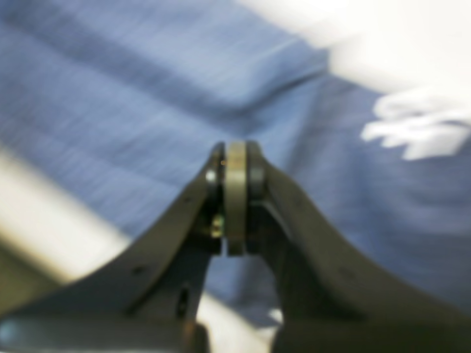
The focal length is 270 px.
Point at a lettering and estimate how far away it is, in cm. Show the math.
Location: (417, 128)
Opposite edges: (375, 105), (462, 144)
Apparent span = sqrt((462 - 375)^2 + (144 - 105)^2) = 95 px
True span: about 6.0 cm
Distance from the camera = focal length * true span / apparent span = 270 * 6.0 / 95 = 17.1 cm
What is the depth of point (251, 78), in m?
0.182
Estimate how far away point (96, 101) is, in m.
0.194
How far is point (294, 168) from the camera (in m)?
0.182
